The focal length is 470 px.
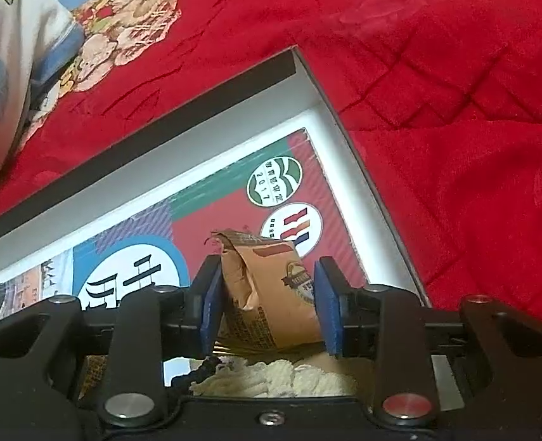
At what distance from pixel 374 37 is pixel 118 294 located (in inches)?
7.89

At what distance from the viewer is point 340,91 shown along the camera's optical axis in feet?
0.839

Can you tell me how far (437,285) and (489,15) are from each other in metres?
0.138

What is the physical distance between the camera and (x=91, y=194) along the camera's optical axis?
0.907 feet

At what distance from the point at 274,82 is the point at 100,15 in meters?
0.436

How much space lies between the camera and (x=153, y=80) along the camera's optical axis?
1.196 feet

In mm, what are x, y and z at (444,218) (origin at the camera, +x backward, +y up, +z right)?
(-185, -1, 71)

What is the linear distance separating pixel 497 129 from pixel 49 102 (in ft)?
1.498

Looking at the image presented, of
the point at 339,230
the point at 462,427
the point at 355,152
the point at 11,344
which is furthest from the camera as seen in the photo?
the point at 339,230

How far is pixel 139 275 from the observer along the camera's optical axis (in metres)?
0.243

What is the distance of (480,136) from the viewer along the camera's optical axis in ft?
0.627

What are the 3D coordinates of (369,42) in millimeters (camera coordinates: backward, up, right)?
(-251, 100, 57)

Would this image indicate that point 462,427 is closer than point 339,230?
Yes

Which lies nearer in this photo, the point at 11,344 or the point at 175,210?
the point at 11,344

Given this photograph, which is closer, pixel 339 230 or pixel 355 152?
pixel 355 152

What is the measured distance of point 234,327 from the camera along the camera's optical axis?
0.141m

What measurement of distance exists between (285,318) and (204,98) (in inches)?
6.04

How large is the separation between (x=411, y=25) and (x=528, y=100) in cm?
8.4

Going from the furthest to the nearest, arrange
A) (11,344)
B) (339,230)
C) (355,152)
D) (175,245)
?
(175,245) → (339,230) → (355,152) → (11,344)

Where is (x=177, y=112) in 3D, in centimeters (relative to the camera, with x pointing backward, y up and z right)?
(-25.5, 5.9, -5.2)

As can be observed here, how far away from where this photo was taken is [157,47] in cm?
40.2

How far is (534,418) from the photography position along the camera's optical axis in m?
0.053

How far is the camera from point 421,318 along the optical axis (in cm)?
8.5
